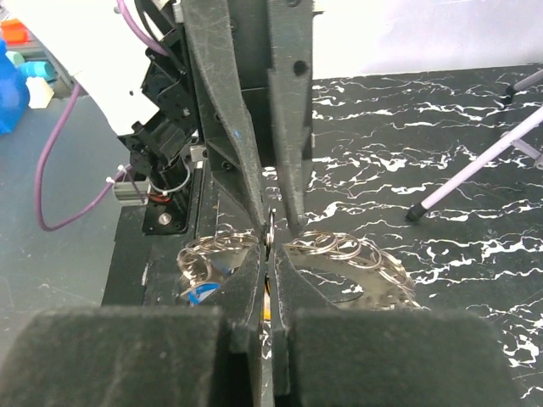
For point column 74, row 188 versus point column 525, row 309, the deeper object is point column 74, row 188.
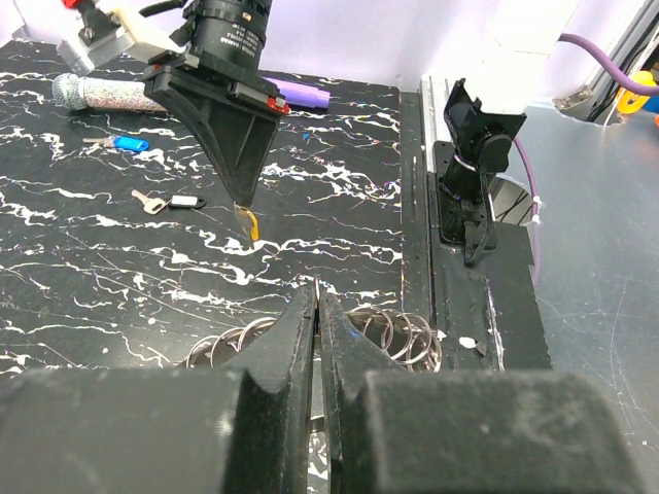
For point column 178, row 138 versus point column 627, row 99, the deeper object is point column 627, row 99.
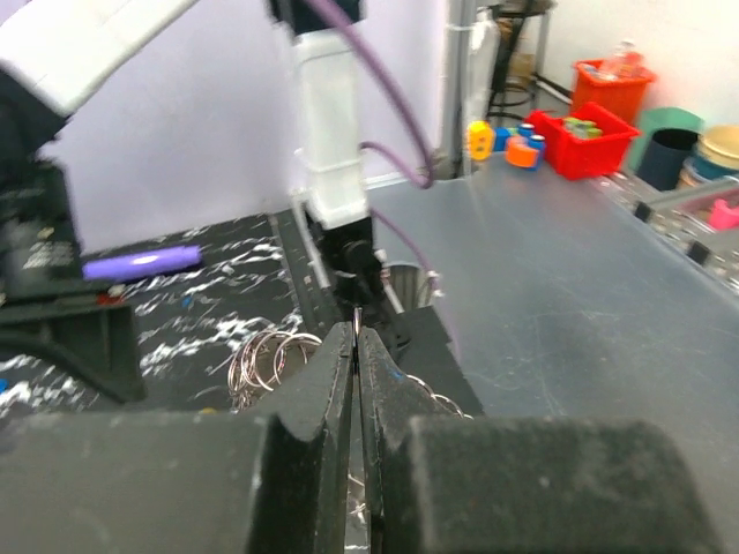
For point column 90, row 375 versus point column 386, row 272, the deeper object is point column 386, row 272.
